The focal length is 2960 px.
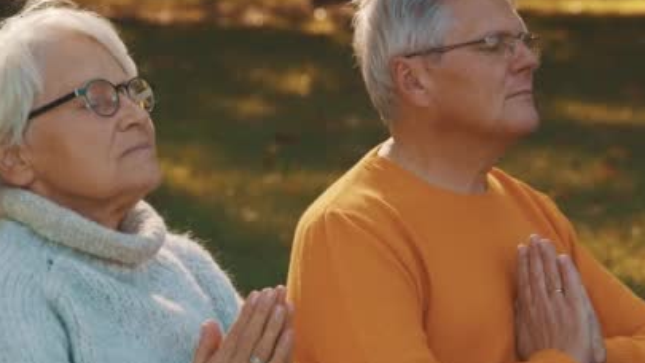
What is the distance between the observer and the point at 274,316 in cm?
508

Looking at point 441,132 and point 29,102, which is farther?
point 441,132

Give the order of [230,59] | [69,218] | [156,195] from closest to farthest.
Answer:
1. [69,218]
2. [156,195]
3. [230,59]

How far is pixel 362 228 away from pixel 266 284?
512 centimetres

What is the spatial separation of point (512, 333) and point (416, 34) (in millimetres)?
671

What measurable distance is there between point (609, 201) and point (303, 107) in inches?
225

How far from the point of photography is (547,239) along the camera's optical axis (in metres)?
6.38

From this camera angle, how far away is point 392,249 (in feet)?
19.8

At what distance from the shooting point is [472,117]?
20.6 feet

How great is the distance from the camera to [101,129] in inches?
202

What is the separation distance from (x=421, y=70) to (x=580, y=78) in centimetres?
1695

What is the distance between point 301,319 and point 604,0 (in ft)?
114

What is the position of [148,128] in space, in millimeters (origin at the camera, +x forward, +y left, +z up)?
(5263, 309, 95)

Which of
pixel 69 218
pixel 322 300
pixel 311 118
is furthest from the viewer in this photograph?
pixel 311 118

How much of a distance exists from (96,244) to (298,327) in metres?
1.12

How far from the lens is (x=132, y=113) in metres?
5.18

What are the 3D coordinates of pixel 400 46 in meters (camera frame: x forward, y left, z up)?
(6.29, -0.17, 0.29)

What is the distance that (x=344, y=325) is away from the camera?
5878 mm

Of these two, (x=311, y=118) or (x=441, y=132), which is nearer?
(x=441, y=132)

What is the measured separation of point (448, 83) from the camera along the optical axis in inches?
246

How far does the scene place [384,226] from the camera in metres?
6.09

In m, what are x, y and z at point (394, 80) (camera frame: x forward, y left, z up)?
(6.36, -0.15, 0.22)

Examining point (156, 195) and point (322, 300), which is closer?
point (322, 300)
